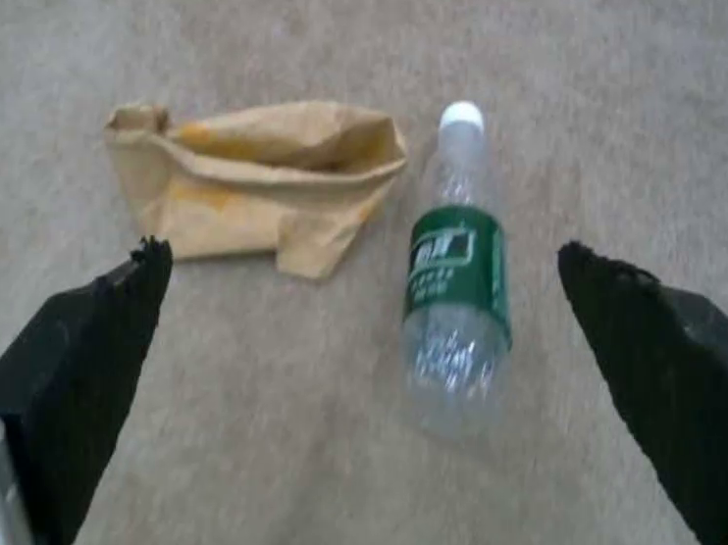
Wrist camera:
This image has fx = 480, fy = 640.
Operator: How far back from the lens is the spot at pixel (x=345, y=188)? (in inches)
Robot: 12.1
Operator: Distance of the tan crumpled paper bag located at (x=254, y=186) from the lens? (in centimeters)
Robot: 30.6
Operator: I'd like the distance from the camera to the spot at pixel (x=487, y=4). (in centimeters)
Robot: 47.6
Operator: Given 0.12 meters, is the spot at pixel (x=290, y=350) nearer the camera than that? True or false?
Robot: false
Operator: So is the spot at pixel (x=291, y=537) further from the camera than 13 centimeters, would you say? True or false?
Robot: true
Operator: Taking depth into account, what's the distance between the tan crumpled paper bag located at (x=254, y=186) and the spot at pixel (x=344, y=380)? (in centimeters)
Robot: 11.0
